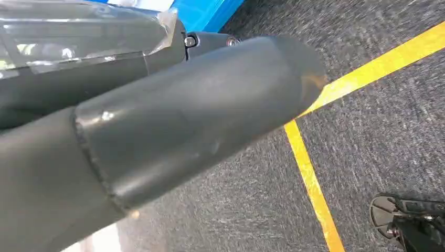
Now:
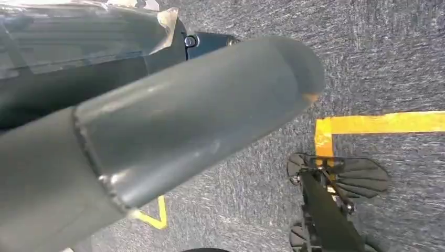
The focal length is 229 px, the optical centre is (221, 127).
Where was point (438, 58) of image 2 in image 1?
out of view
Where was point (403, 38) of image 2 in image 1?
out of view
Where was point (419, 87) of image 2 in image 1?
out of view
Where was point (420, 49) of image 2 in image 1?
out of view
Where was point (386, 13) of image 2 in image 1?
out of view
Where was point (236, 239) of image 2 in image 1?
out of view
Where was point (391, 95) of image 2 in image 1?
out of view
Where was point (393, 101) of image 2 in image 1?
out of view
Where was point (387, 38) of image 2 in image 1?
out of view
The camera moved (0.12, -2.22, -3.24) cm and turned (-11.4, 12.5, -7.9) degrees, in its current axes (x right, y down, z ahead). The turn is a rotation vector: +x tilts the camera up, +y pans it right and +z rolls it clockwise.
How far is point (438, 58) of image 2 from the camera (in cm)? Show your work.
Same point in image 1: out of view, so can't triangulate
Depth by eye ≈ 29.8 cm
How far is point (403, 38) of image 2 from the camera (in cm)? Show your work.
Same point in image 1: out of view, so can't triangulate
Depth by eye ≈ 31.6 cm
